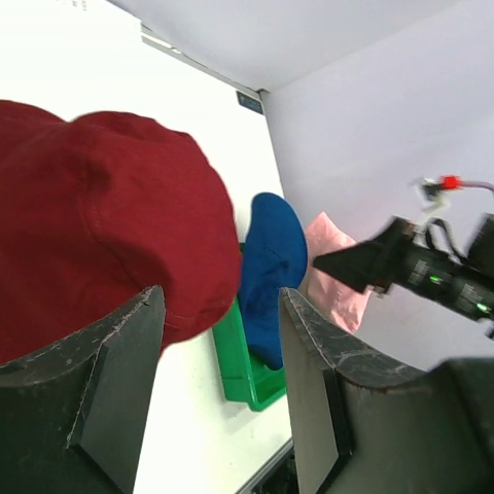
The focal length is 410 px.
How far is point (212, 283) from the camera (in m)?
0.247
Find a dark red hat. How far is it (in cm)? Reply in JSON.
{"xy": [48, 218], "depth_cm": 20.9}
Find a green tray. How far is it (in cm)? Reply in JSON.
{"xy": [263, 381], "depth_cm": 67.1}
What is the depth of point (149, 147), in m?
0.232
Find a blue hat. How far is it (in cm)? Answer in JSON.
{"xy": [275, 262], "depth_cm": 61.0}
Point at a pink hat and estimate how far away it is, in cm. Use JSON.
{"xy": [334, 298], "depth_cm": 74.6}
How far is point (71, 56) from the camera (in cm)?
51.4
